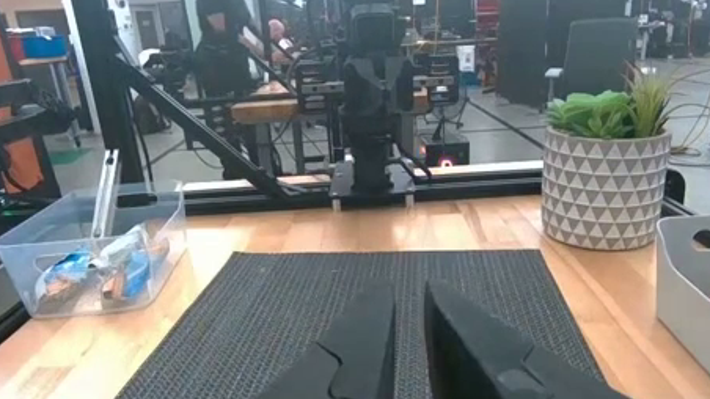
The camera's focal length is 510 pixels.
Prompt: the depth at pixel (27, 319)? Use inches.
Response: Somewhere near 20in.

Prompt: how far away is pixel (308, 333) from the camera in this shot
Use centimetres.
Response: Maybe 44cm.

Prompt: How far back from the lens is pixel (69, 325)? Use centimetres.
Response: The camera is 48cm from pixel (69, 325).

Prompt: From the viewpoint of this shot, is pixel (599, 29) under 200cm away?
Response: nope

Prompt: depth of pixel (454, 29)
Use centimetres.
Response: About 441cm from the camera.

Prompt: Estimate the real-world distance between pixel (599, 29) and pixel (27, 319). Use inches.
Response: 151in or so.

